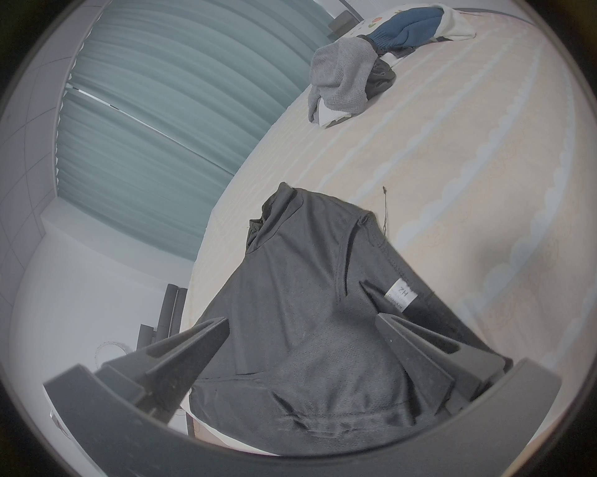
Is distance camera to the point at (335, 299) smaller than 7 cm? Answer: No
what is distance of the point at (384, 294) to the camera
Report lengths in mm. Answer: The point at (384, 294) sits about 118 mm away.
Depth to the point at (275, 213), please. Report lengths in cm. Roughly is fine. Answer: 29 cm from the camera.
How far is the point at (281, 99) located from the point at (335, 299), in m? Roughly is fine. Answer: It's about 1.52 m.
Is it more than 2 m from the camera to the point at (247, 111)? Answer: No
